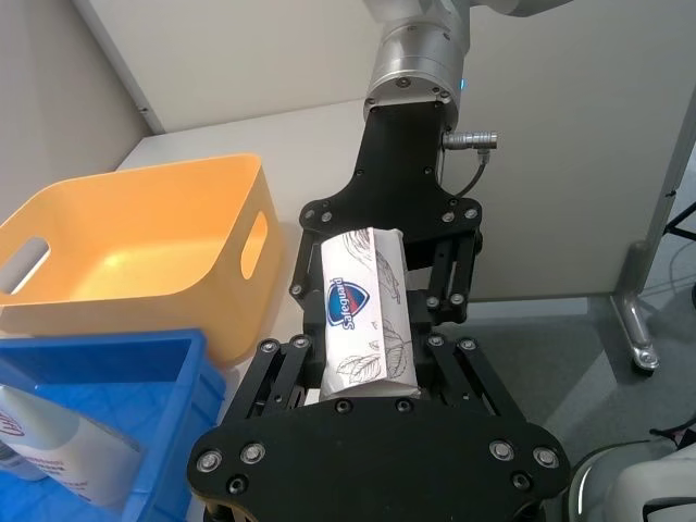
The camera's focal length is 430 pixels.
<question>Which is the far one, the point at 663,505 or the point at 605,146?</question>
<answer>point at 605,146</answer>
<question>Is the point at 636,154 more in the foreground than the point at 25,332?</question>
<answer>nope</answer>
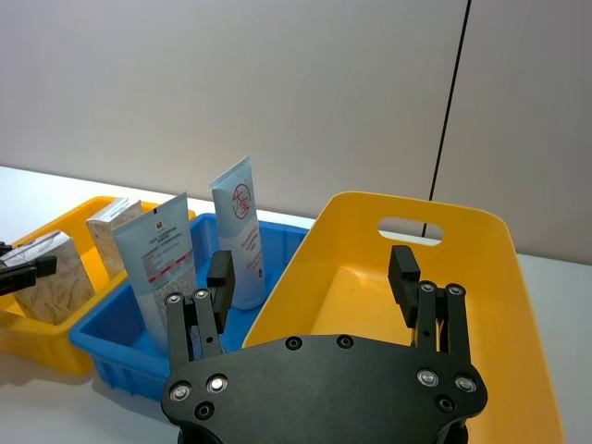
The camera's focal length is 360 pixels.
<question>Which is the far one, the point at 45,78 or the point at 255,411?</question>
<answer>point at 45,78</answer>
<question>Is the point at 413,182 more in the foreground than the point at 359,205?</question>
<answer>nope</answer>
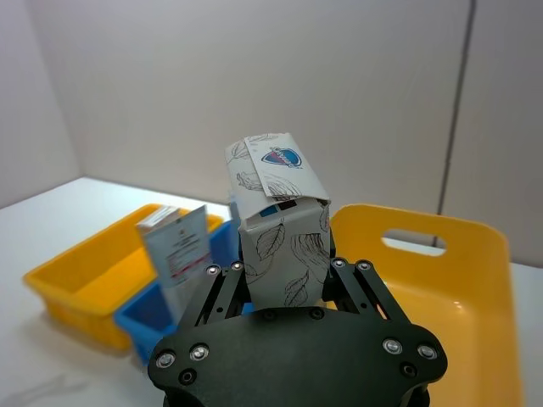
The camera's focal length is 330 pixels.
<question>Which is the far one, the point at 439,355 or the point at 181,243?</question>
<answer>point at 181,243</answer>
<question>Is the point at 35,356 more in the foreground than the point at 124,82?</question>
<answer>yep</answer>
